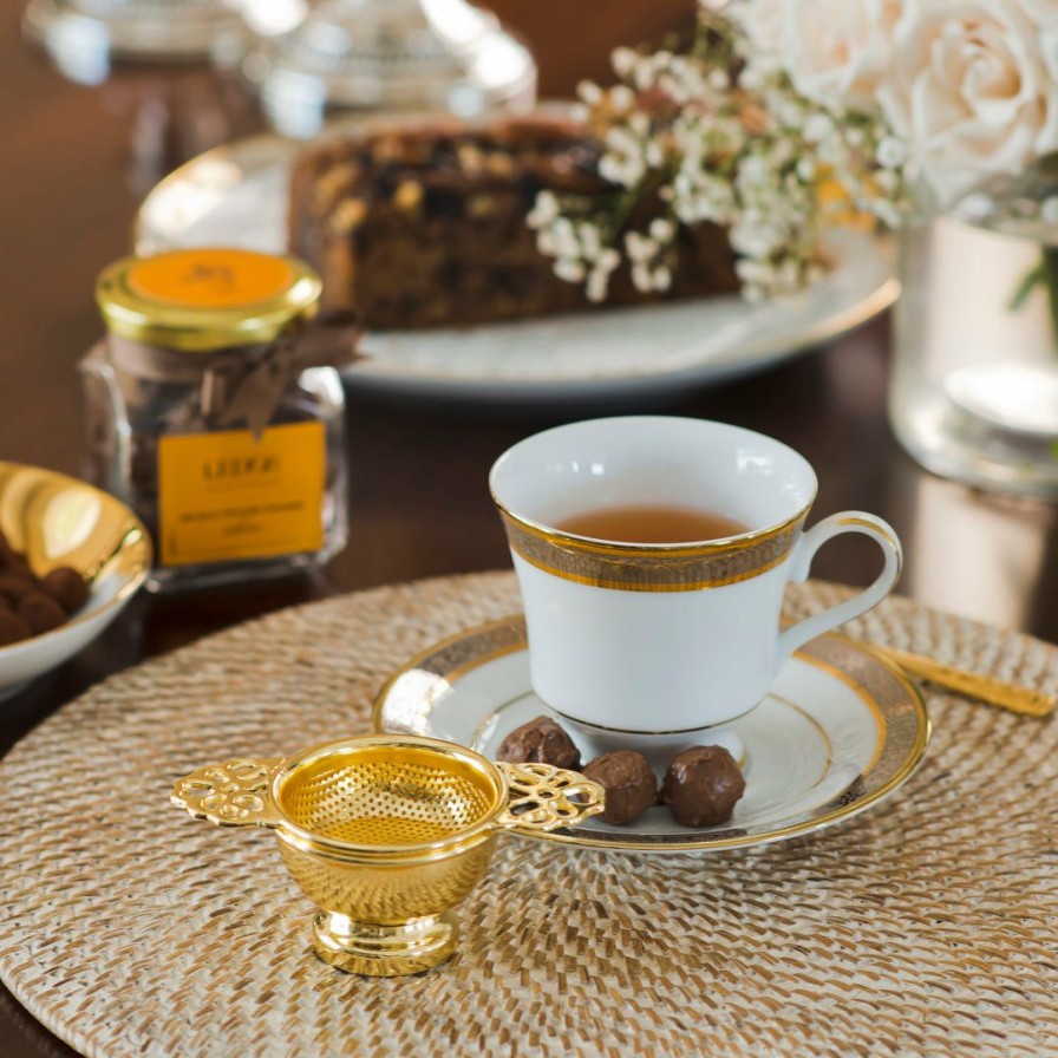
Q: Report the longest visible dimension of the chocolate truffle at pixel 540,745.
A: 2.1 centimetres.
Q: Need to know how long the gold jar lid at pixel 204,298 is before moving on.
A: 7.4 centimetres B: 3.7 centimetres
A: A: 7.4 centimetres
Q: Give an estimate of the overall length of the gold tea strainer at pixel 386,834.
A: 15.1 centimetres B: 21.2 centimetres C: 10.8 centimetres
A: C: 10.8 centimetres
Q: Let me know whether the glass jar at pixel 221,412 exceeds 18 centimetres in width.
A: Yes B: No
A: B: No
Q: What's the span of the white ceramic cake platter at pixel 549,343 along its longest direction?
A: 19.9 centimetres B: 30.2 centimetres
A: B: 30.2 centimetres
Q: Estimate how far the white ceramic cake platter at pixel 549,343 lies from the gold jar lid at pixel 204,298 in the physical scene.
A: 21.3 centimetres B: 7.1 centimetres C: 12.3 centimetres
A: A: 21.3 centimetres
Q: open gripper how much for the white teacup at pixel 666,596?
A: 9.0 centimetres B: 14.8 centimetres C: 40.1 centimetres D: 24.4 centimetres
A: A: 9.0 centimetres
